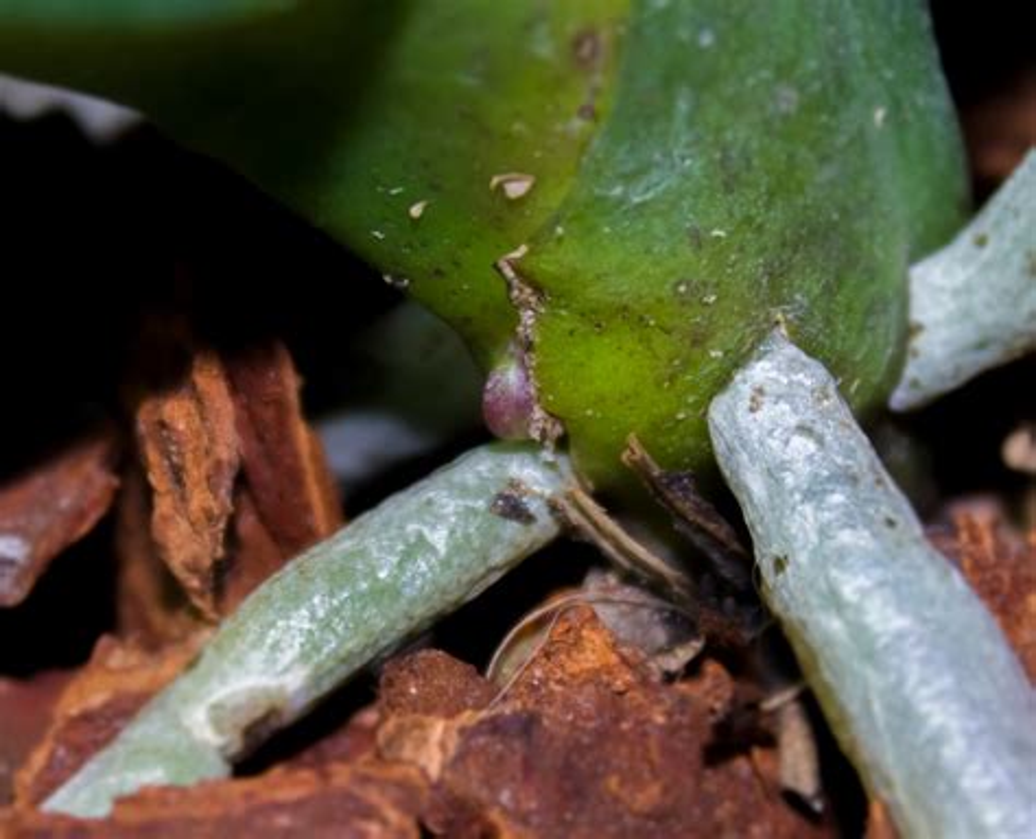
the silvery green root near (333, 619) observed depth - 113 mm
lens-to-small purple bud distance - 116 mm
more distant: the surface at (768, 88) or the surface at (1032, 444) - the surface at (1032, 444)
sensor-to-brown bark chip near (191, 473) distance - 123 mm
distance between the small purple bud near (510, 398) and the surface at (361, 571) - 11 mm
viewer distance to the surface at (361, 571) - 114 mm
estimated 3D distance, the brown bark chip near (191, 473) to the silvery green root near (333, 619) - 14 mm
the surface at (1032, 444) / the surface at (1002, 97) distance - 25 mm
